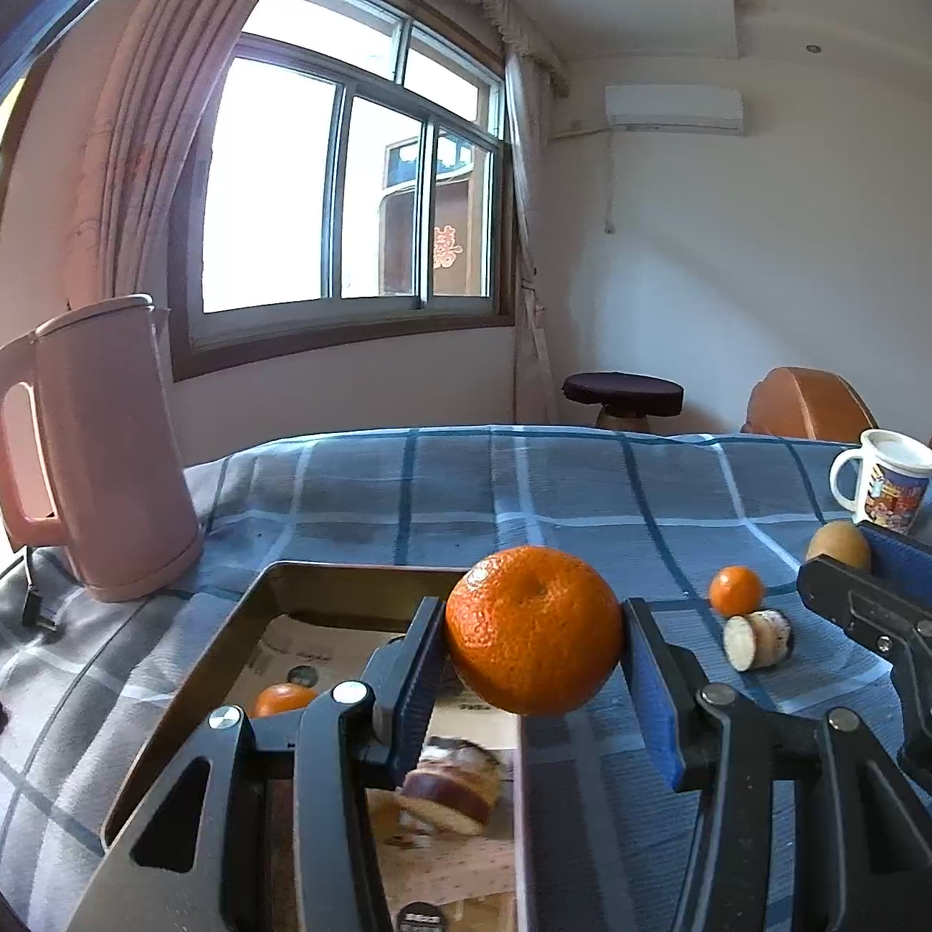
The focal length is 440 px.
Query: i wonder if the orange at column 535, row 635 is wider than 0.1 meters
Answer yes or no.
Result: No.
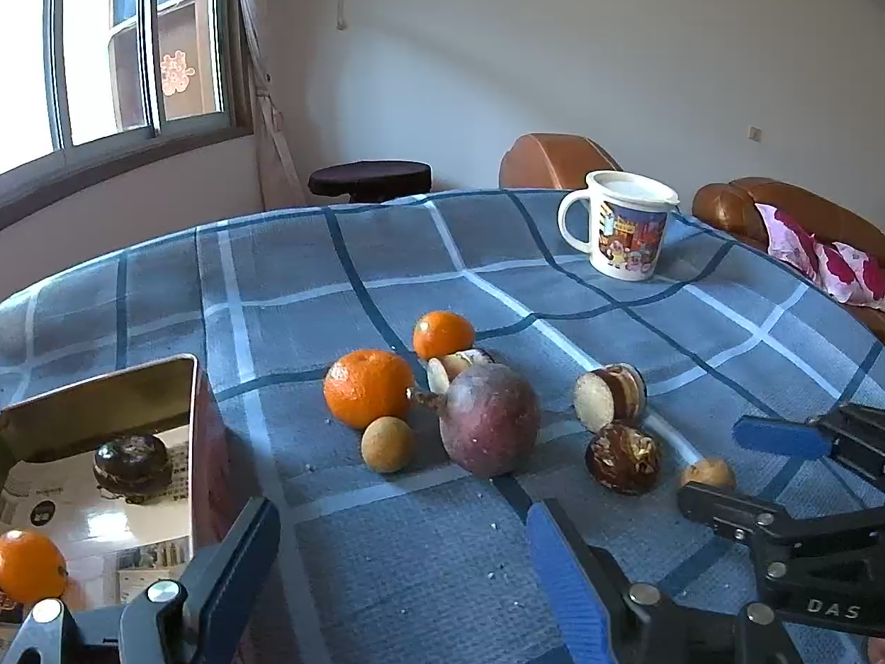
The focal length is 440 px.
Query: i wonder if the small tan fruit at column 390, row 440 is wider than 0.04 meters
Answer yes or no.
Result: No.
